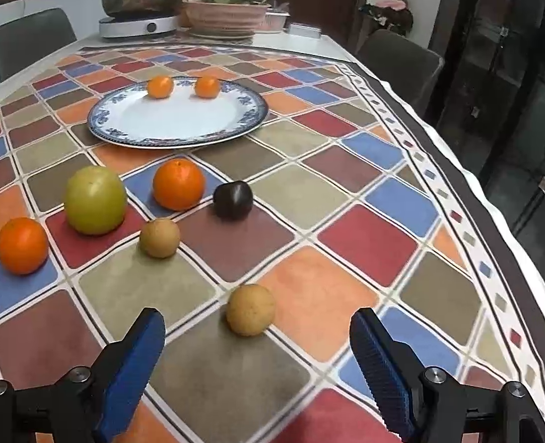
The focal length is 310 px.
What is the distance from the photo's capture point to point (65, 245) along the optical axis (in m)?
0.186

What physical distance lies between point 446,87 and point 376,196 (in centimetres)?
180.4

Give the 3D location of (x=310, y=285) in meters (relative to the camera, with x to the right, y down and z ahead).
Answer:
(0.025, 0.041, 0.197)

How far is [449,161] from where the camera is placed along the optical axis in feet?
1.225

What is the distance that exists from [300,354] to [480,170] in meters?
1.602

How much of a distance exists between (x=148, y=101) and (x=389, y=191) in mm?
313

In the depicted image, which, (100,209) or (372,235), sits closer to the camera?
(100,209)

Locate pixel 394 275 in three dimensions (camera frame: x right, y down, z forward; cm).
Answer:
(9.0, 3.9, 21.4)

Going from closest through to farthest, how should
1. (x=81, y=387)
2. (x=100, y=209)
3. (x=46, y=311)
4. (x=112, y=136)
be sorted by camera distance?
(x=81, y=387)
(x=46, y=311)
(x=100, y=209)
(x=112, y=136)

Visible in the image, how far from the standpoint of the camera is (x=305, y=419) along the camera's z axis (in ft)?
0.438

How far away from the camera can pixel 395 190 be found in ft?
0.972

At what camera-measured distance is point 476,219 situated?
288 millimetres

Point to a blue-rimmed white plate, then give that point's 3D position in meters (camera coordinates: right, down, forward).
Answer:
[132,128], at (-0.151, -0.103, 0.304)

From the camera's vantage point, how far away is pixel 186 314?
168 mm

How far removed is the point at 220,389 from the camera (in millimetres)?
139

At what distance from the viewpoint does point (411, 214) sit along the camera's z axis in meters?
0.271

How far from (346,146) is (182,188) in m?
0.209

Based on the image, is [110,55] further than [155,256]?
Yes
